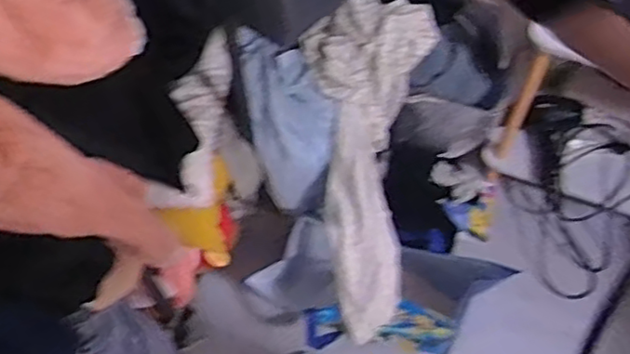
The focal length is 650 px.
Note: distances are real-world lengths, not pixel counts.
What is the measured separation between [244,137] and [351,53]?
0.28 m

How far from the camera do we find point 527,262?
1532 mm

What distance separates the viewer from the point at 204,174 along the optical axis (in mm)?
1131

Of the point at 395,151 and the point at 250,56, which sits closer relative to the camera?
the point at 250,56

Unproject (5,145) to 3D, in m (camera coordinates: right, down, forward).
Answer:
(-0.311, -0.032, 0.641)

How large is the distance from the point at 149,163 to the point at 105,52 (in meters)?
0.23

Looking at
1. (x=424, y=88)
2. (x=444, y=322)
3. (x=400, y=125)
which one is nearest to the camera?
(x=444, y=322)

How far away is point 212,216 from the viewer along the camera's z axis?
1161mm

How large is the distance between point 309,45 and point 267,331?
0.63 meters

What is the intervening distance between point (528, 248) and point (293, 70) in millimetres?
711

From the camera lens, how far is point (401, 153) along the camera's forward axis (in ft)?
4.98

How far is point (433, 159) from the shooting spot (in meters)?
1.56

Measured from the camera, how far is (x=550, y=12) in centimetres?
30.8

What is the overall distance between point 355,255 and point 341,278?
2.21 inches

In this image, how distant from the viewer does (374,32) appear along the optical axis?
50.13 inches

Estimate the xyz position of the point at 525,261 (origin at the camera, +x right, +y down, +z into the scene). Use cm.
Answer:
(48.9, 19.7, 153.3)

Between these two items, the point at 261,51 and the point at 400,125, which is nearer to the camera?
the point at 261,51

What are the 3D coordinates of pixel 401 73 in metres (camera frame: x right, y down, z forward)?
(0.170, -0.204, 1.284)

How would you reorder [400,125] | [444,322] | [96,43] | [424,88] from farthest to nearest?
[400,125]
[424,88]
[444,322]
[96,43]

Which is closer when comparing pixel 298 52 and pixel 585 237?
pixel 298 52

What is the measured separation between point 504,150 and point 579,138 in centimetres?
17.1

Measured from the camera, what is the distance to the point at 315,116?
1.32m

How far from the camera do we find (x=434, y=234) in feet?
4.08
